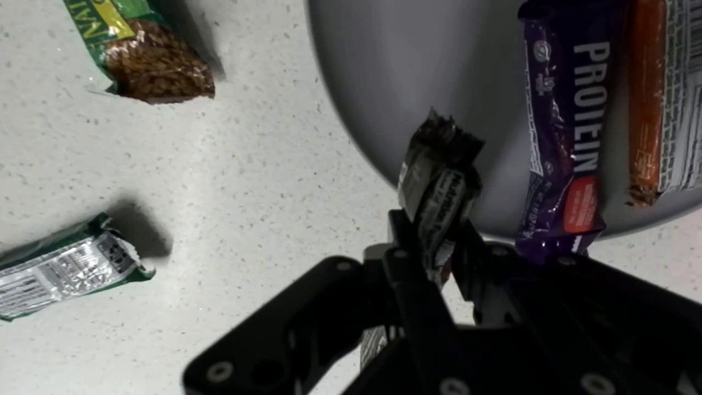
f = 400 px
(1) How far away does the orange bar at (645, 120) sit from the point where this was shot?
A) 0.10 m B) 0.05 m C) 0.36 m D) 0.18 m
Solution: D) 0.18 m
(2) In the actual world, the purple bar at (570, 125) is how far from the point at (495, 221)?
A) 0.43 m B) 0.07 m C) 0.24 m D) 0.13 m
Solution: B) 0.07 m
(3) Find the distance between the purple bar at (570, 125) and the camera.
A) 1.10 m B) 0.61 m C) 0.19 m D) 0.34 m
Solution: C) 0.19 m
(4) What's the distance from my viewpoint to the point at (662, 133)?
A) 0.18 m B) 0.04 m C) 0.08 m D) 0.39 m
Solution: A) 0.18 m
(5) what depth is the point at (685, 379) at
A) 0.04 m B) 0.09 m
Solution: B) 0.09 m
